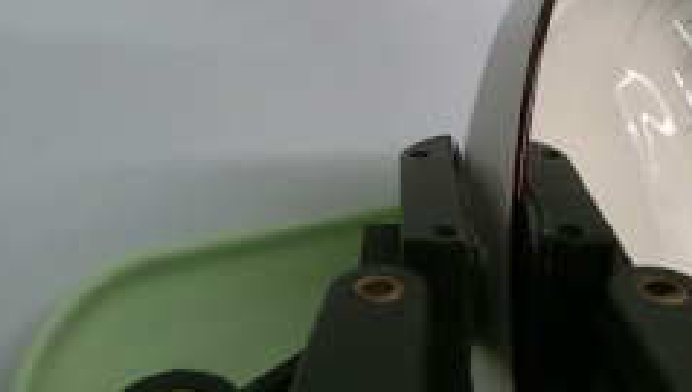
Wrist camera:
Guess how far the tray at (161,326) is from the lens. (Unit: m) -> 0.149 m.
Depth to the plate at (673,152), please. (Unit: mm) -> 182 mm.
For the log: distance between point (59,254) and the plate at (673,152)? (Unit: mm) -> 167 mm.
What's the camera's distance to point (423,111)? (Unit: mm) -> 240 mm.
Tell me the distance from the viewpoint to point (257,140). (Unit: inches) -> 7.2 in.
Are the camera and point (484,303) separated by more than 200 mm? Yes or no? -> No.
